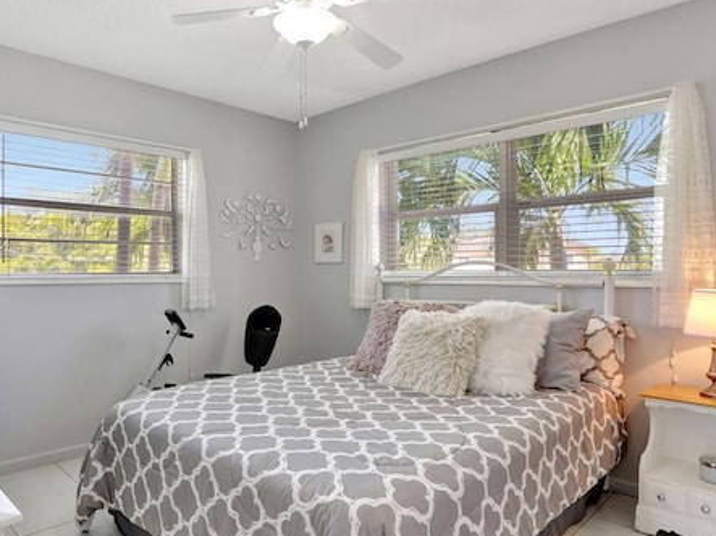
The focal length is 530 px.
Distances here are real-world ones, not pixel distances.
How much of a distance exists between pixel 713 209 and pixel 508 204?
43.7 inches

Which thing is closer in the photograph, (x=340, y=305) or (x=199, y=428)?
(x=199, y=428)

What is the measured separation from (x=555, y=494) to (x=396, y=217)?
2386 millimetres

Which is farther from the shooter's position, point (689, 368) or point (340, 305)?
point (340, 305)

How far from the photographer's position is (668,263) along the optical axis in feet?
9.18

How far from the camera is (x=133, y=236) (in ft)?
12.4

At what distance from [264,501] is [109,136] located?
2.87m

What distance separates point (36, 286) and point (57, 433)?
951mm

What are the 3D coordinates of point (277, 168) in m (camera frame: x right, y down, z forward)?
(-0.72, -0.88, 4.65)

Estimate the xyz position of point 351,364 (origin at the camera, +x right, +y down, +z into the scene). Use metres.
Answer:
(-0.05, 0.57, 3.22)

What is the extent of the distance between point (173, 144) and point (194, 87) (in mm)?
448

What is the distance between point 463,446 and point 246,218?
302cm

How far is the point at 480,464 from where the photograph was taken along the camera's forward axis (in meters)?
1.83

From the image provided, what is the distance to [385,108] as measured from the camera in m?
4.12

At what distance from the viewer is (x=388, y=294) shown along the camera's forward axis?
4.10 meters

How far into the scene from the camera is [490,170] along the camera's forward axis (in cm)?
362

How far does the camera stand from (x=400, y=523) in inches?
58.2

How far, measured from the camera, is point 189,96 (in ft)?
13.1

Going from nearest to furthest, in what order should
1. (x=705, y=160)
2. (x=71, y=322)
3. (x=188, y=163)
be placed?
(x=705, y=160) < (x=71, y=322) < (x=188, y=163)

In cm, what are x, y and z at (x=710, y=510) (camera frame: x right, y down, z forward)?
(149, 103, 244)

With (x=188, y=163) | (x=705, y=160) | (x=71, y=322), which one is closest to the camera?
(x=705, y=160)

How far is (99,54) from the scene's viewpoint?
125 inches

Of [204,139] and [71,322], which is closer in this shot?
[71,322]
